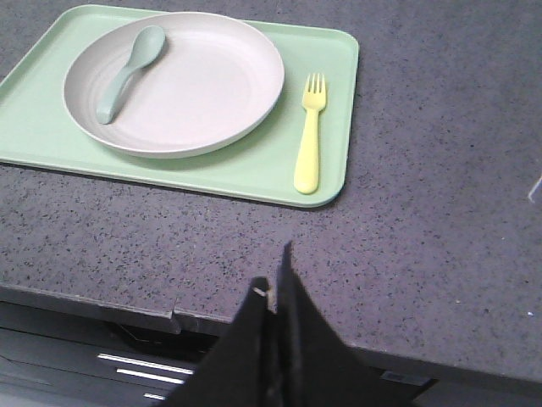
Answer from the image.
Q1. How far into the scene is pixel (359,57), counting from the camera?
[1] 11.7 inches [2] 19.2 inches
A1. [2]

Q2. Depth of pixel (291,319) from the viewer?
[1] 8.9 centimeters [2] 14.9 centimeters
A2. [1]

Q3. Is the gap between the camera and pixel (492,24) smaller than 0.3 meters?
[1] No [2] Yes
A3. [1]

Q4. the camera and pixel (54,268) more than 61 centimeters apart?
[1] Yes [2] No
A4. [2]

